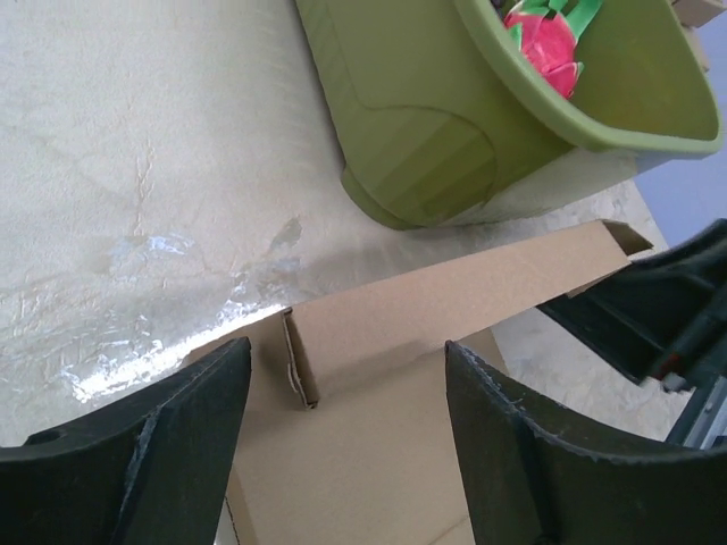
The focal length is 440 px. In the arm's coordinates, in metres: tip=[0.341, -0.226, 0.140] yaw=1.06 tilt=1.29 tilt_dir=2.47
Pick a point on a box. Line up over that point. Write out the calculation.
Box: pixel (357, 470)
Where the gripper would land: (346, 349)
Offset right in the picture ≈ 0.075 m
Offset up in the picture ≈ -0.038 m
Picture right, in the arm's axes = (cos(yaw), sin(yaw)) = (cos(1.06), sin(1.06)) = (0.489, 0.872)
Picture up, in the arm's axes = (-sin(yaw), cos(yaw)) = (-0.872, 0.489)
Move = offset right × picture right + offset up × picture up = 0.075 × (0.489, 0.872) + (-0.038) × (-0.872, 0.489) = (0.070, 0.047) m
New position = tip + move = (0.341, -0.226) + (0.070, 0.047) = (0.411, -0.179) m
Distance to move = √(0.070² + 0.047²) = 0.084 m
Lined up already (within 0.02 m)? 0.084 ≥ 0.02, so no
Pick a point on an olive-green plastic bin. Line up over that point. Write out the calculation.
Olive-green plastic bin: pixel (456, 135)
Where the gripper would land: (346, 349)
Offset right in the picture ≈ 0.069 m
Offset up in the picture ≈ 0.129 m
Picture right, in the arm's axes = (cos(yaw), sin(yaw)) = (cos(1.06), sin(1.06)) = (0.489, 0.872)
Picture up, in the arm's axes = (-sin(yaw), cos(yaw)) = (-0.872, 0.489)
Move = offset right × picture right + offset up × picture up = 0.069 × (0.489, 0.872) + 0.129 × (-0.872, 0.489) = (-0.079, 0.123) m
New position = tip + move = (0.341, -0.226) + (-0.079, 0.123) = (0.262, -0.103) m
Distance to move = √((-0.079)² + 0.123²) = 0.146 m
Lined up already (within 0.02 m)? 0.146 ≥ 0.02, so no
